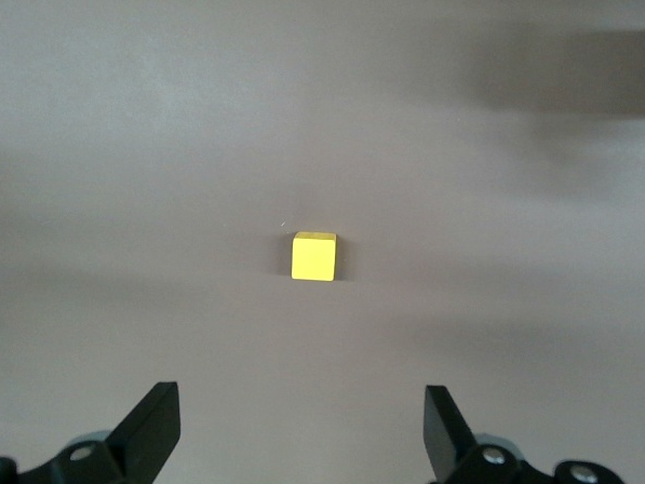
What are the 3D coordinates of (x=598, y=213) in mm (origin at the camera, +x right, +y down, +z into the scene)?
(342, -36, 507)

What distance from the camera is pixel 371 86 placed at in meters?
0.495

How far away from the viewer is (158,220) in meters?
0.543

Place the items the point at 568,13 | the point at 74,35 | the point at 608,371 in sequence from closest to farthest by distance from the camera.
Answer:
1. the point at 568,13
2. the point at 74,35
3. the point at 608,371

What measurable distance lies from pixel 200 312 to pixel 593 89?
56.2cm

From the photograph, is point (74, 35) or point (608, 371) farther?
point (608, 371)

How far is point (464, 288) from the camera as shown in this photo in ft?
1.757

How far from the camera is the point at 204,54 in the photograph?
49.9cm

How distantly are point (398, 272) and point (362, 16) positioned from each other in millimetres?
310

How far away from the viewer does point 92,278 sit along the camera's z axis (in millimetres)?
564

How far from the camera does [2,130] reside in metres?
0.532

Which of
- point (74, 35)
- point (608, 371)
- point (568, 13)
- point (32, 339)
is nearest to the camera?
point (568, 13)

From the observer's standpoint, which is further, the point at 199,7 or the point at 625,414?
the point at 625,414

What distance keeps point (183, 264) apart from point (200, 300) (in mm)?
54

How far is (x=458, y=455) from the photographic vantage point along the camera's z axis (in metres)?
0.112

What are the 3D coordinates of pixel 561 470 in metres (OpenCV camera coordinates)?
(0.057, 0.055, 0.097)

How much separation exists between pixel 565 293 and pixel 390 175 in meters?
0.274

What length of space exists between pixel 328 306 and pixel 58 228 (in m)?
0.369

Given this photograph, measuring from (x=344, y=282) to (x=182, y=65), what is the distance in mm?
332

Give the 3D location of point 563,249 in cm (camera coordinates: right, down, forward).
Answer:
(30.5, 0.9, 51.8)

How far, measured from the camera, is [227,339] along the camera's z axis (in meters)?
0.569

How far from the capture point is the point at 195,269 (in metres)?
0.552

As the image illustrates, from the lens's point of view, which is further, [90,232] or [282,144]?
[90,232]
